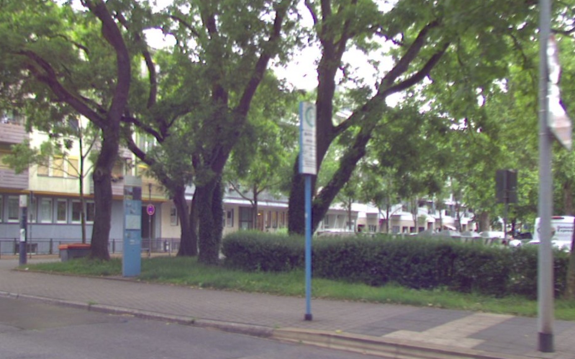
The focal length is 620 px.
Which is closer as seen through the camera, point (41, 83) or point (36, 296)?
point (36, 296)

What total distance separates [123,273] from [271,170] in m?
18.8

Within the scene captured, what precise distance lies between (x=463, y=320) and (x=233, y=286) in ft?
19.3

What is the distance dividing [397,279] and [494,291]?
217 centimetres

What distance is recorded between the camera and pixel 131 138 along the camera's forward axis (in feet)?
82.9

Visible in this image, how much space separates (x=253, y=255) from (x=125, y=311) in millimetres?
6394

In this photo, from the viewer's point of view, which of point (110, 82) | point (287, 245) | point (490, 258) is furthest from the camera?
point (110, 82)

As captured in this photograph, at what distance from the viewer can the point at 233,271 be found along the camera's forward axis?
15964mm

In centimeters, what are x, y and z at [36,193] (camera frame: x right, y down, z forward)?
(-1686, 84, 4001)

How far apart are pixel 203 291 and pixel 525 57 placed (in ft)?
26.6

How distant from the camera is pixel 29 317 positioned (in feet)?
33.9

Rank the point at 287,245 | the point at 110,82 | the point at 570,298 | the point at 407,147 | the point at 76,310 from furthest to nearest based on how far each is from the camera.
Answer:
the point at 110,82, the point at 407,147, the point at 287,245, the point at 570,298, the point at 76,310

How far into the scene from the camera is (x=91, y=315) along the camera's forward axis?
10.9 meters

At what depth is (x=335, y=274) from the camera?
1569 centimetres

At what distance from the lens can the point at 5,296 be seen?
13.6 m

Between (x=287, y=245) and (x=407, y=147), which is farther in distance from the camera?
(x=407, y=147)

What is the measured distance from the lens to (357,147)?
22903 millimetres

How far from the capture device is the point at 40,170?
40.4 m

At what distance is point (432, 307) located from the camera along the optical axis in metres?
11.3

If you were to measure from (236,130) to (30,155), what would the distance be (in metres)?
19.6

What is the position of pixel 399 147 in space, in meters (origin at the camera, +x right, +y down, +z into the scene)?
(3.71, -1.03, 21.52)

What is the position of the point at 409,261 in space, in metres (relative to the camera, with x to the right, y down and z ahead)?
(2.80, 1.88, 14.73)

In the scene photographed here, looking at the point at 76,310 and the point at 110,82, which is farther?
the point at 110,82
